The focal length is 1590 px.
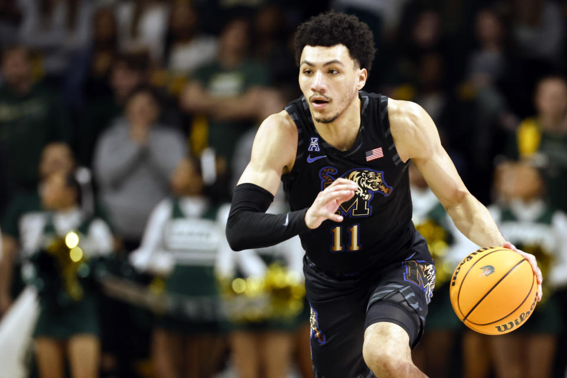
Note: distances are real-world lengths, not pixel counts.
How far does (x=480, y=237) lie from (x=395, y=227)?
48cm

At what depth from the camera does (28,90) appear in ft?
61.1

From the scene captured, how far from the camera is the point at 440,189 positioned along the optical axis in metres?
8.50

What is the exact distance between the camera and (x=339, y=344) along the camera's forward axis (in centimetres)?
871

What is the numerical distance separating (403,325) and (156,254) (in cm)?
811

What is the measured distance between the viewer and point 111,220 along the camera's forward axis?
16.6 meters

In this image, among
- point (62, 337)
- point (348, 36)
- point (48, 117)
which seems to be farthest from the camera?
point (48, 117)

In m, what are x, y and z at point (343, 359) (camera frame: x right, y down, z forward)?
(0.33, 0.93, 8.72)

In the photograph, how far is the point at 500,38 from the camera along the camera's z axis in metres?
17.4

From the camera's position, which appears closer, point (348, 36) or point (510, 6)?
point (348, 36)

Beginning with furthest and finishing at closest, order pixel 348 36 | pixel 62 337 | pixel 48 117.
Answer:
pixel 48 117, pixel 62 337, pixel 348 36

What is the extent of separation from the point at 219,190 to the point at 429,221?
2.07m

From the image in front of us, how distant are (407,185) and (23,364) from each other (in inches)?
278

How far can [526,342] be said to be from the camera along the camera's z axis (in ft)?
48.5

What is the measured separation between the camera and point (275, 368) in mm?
14547

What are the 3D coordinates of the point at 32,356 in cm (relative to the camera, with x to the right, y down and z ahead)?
(-235, 157, 1493)

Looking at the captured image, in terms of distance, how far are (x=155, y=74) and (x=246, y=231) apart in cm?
1146

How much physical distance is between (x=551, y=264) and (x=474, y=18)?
529 centimetres

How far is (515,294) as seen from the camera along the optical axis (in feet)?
25.7

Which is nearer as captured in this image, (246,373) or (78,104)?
(246,373)

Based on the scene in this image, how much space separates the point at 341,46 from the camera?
8.16 m

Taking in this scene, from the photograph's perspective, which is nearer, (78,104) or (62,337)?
(62,337)

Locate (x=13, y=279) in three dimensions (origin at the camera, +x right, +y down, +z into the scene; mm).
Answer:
(-2848, 958, 16844)
